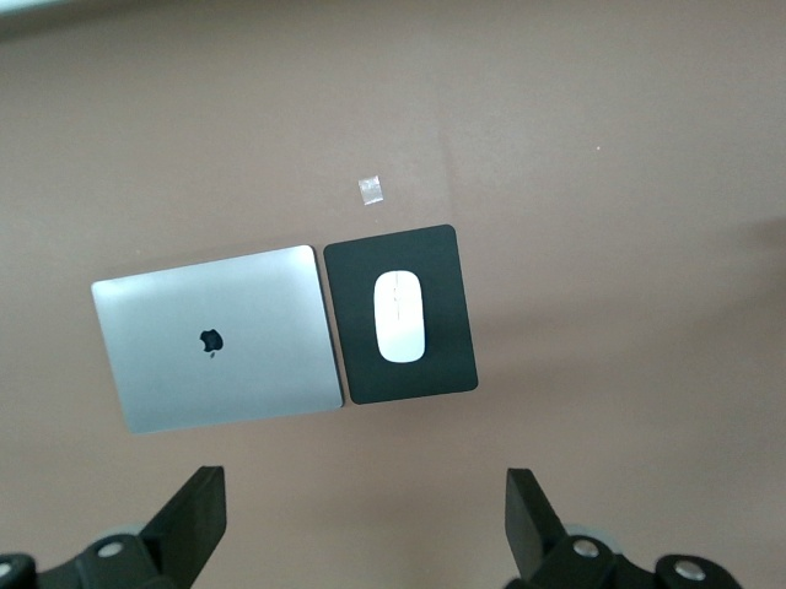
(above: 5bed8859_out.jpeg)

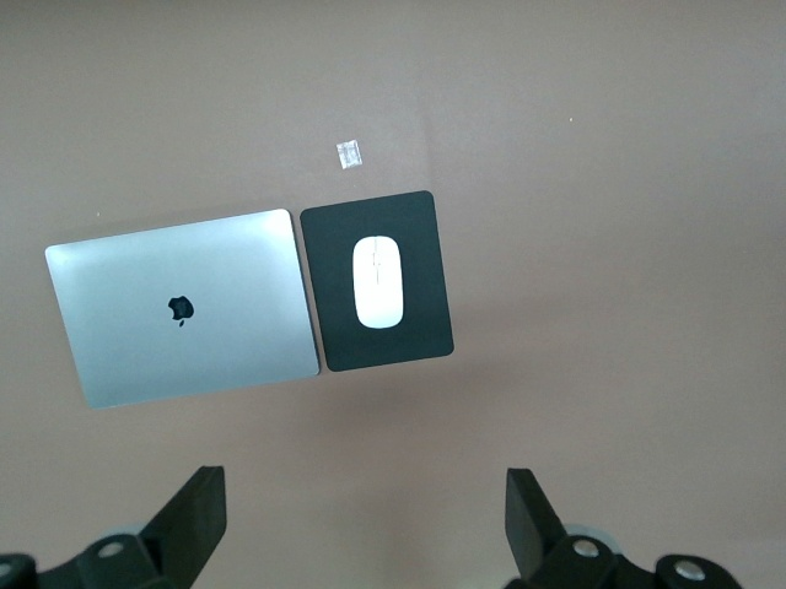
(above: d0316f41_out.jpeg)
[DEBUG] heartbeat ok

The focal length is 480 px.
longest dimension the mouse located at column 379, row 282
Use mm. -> roughly 111 mm
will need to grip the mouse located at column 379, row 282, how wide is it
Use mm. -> roughly 60 mm
